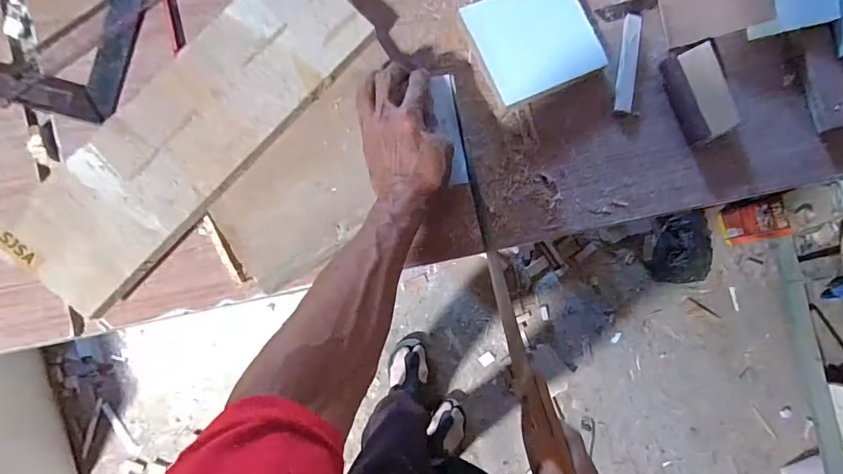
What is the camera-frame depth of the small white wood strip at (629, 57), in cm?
50.0
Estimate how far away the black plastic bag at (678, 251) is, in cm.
125.6
